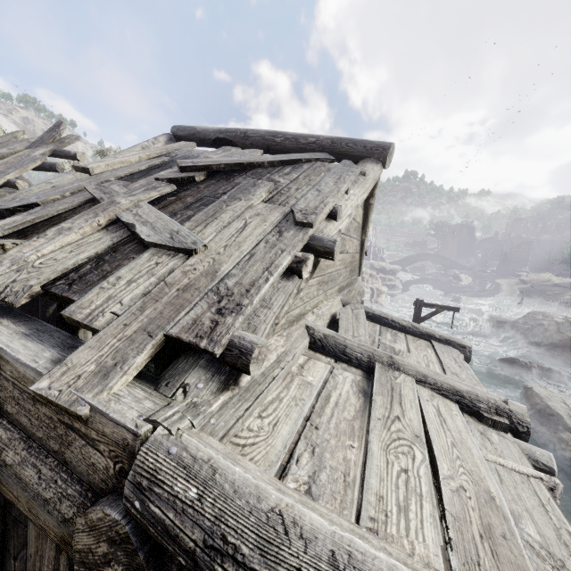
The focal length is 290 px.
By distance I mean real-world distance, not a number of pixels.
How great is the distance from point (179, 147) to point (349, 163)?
3351 mm

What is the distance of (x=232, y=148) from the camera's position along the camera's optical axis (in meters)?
5.43

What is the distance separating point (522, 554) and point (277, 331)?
1.98 meters

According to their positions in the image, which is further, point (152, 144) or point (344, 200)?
point (152, 144)

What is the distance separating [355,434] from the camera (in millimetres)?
1972

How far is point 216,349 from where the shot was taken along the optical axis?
1.66 meters

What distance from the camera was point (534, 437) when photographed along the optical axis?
39.9 feet

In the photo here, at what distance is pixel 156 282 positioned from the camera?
2160 mm

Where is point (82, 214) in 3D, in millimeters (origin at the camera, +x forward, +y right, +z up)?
(3002, -2134, 746)

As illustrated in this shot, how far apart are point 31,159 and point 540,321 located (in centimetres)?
3073

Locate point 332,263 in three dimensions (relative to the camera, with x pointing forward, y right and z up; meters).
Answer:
(4.27, 0.70, 0.33)

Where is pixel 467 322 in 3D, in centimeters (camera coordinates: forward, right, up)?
(3025, 1924, -392)

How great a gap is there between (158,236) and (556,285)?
58.3m

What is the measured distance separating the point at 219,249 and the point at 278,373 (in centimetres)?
116

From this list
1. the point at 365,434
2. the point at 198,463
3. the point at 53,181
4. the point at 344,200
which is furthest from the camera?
the point at 53,181

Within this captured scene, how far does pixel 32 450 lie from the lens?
158 cm

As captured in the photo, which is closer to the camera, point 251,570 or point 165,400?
point 251,570

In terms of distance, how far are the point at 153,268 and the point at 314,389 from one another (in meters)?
1.64

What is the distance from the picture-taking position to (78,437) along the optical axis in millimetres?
1454

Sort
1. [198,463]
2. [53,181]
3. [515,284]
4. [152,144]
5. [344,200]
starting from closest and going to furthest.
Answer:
[198,463] → [344,200] → [53,181] → [152,144] → [515,284]

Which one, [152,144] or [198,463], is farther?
[152,144]

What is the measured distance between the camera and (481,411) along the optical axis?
271 centimetres

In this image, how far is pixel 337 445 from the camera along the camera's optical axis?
1.82 meters
